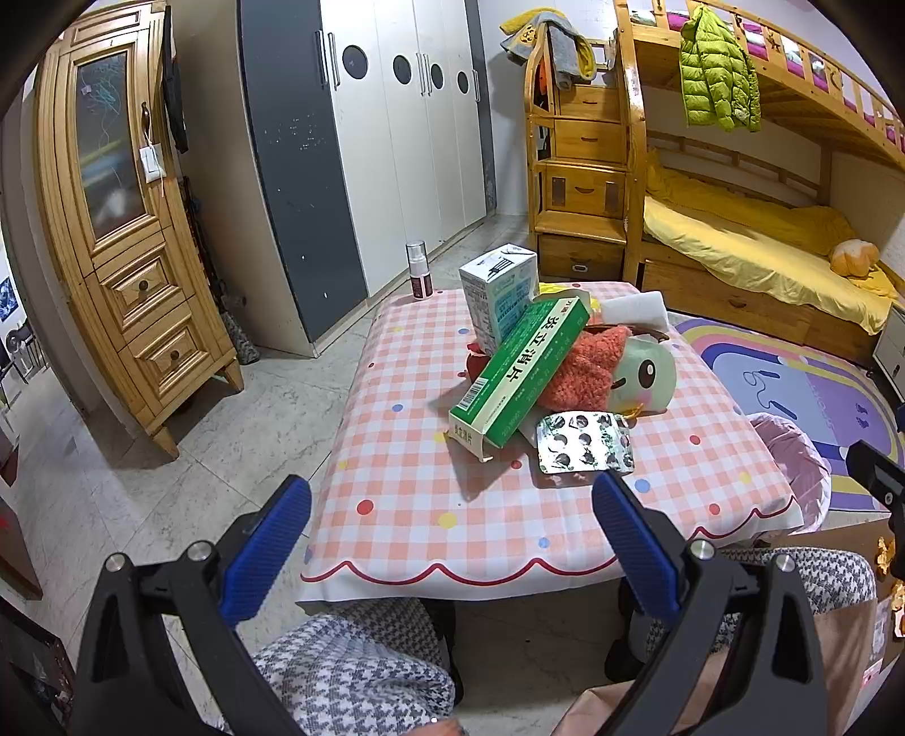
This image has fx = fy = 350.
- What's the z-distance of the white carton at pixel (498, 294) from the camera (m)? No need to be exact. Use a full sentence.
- In camera coordinates, the white carton at pixel (498, 294) has a depth of 0.30 m.
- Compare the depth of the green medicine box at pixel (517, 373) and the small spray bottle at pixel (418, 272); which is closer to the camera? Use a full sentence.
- Looking at the green medicine box at pixel (517, 373) and the small spray bottle at pixel (418, 272), what sits nearer the lens is the green medicine box.
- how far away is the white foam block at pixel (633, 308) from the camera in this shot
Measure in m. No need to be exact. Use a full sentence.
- The z-distance from the camera to the white foam block at pixel (633, 308) is 0.31 m.
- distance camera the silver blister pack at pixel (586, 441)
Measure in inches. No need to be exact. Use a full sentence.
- The silver blister pack at pixel (586, 441) appears at a camera distance of 11 in.
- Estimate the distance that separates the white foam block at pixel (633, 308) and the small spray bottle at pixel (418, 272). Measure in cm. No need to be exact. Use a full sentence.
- The 3D distance between the white foam block at pixel (633, 308) and the small spray bottle at pixel (418, 272) comes to 35 cm.
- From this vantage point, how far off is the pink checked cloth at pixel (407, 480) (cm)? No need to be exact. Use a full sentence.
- In camera coordinates, the pink checked cloth at pixel (407, 480) has a depth of 30 cm.
